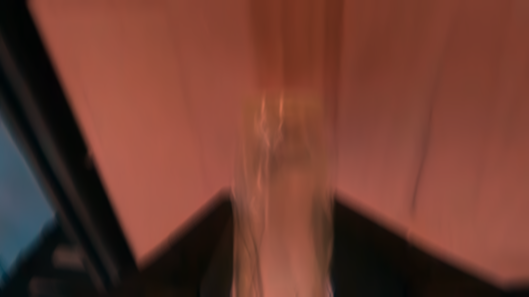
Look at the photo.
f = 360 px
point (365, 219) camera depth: 0.085m
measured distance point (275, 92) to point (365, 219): 0.044m
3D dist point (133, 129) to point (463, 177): 0.108m
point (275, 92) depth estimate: 0.106m
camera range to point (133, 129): 0.126m
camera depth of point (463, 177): 0.109m
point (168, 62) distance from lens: 0.108m
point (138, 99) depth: 0.118m
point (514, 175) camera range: 0.105m
